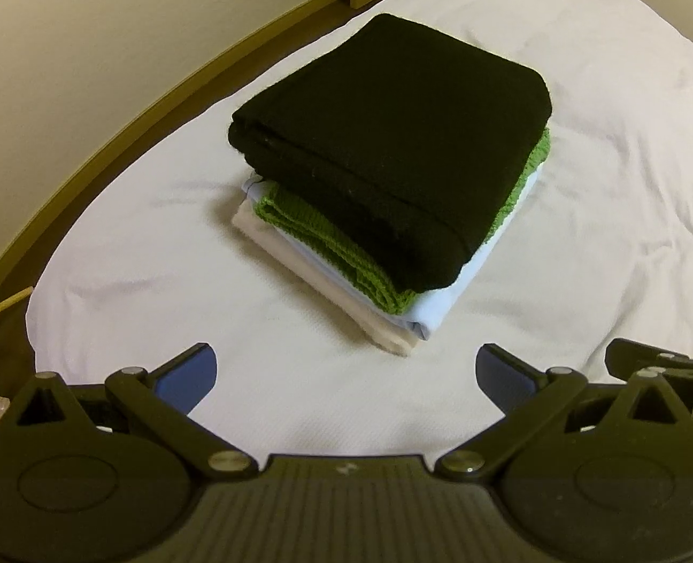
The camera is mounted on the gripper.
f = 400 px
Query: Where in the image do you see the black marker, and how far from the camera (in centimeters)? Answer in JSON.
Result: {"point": null, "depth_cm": null}
Query: What's the distance between the surface at (260, 276) and the black garment at (385, 145) (centimeters)? Answer in JSON.
Result: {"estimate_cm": 18.8}
Query: how far away is the beige wall at (60, 17) from the camera in this shot
(Unit: centimeters) Answer in JSON.
Result: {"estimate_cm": 71.3}
Query: What is the distance between the camera and the green knit at (322, 236) (centimeters)? Answer in JSON.
Result: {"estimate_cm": 31.4}
Query: camera to the surface at (686, 223) distance pls
(Unit: centimeters) Answer in JSON.
Result: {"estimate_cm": 42.4}
